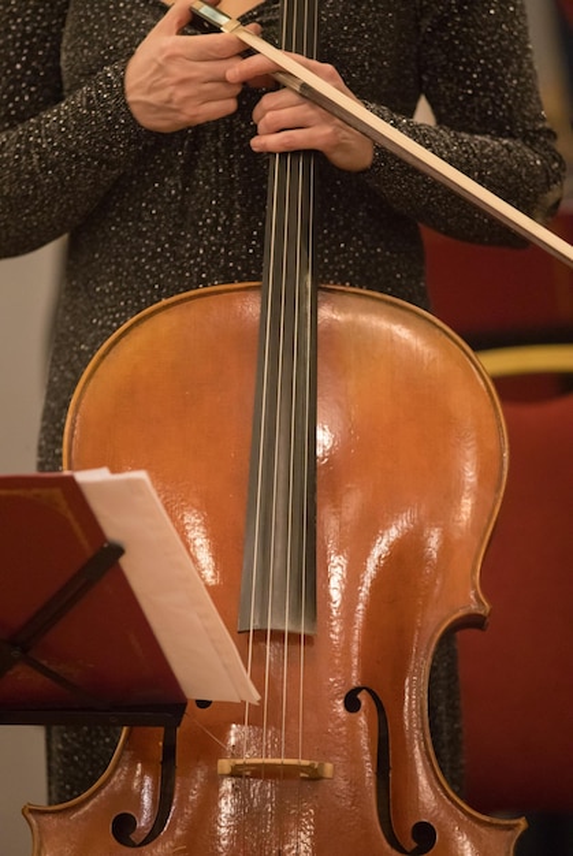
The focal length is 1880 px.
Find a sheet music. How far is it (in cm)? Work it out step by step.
Location: (167, 587)
Edges: (104, 469), (230, 699)
Size in pixels = sqrt((230 - 104)^2 + (699 - 469)^2) = 262 px
Actual size ≈ 19.5 cm
Distance from the camera = focal length * actual size / size in pixels = 1880 * 19.5 / 262 = 139.9 cm
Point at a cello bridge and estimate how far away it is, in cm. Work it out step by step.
Location: (275, 767)
Edges: (218, 766), (332, 770)
Size in pixels = sqrt((332 - 218)^2 + (770 - 766)^2) = 114 px
Actual size ≈ 9.1 cm
Distance from the camera = focal length * actual size / size in pixels = 1880 * 9.1 / 114 = 150.1 cm
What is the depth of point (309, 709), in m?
1.53
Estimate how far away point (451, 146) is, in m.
1.80
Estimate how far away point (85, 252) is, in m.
1.88
